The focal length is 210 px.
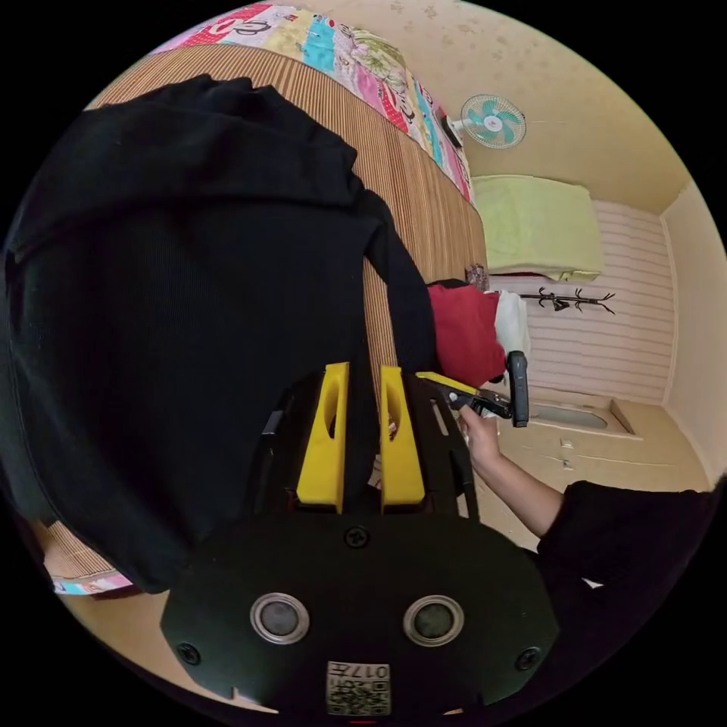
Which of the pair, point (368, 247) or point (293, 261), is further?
point (368, 247)

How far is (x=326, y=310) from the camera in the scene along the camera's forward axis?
328mm

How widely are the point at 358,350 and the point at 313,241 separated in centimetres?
20.5

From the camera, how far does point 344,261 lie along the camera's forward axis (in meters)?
0.346

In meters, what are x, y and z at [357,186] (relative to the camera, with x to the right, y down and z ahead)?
(-0.020, -0.377, 0.341)

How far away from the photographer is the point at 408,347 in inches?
19.65

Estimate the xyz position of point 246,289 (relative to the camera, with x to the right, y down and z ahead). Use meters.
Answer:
(-0.149, -0.100, 0.228)

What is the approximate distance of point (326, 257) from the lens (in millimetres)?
316

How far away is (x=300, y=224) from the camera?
27.1 cm

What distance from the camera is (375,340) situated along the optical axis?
0.446 m

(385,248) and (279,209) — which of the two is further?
(385,248)

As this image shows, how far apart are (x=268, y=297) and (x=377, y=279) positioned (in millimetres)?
257

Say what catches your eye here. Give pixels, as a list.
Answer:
- black long sleeve shirt [188, 303]
- wall fan [493, 120]

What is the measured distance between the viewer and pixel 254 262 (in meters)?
0.230

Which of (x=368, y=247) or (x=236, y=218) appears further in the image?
(x=368, y=247)

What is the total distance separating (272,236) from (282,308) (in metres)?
0.104

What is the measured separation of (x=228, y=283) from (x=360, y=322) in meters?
0.237

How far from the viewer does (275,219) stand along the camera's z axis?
240 mm
